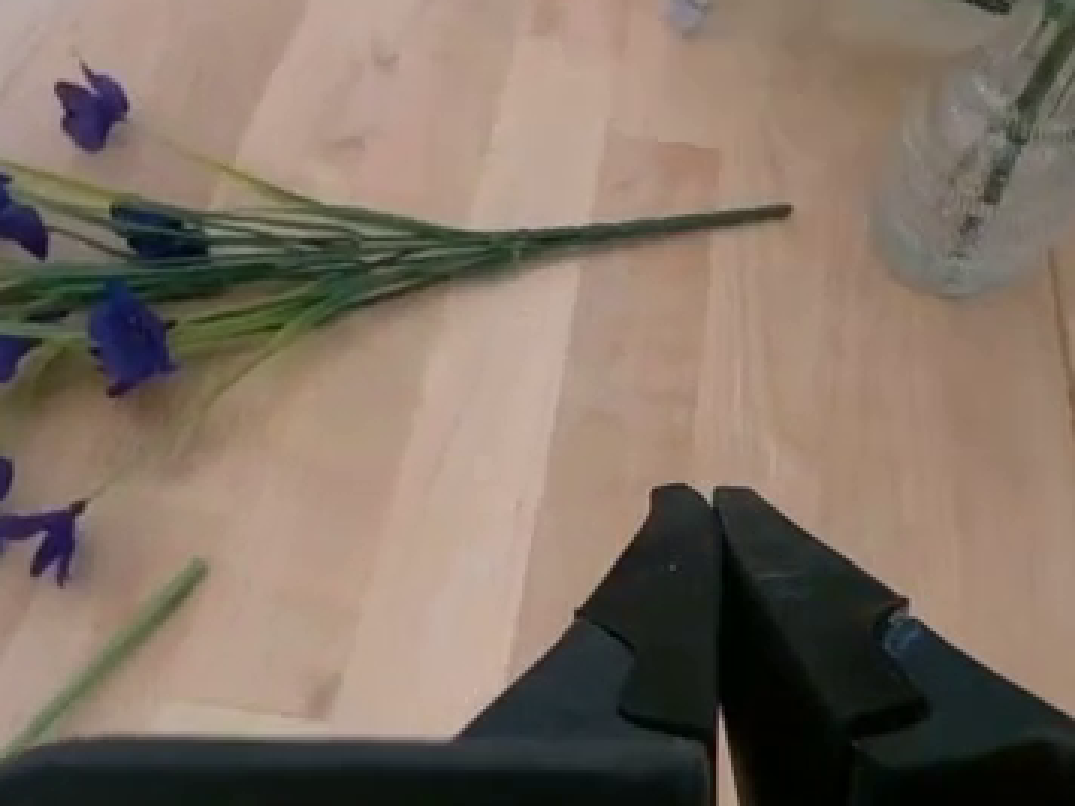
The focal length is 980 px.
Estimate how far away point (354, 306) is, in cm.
34.6
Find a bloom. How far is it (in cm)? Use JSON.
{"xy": [122, 324], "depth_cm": 29.9}
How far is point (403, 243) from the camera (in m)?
0.356
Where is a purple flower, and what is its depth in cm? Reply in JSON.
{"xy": [98, 104], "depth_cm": 36.1}
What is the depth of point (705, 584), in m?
0.080
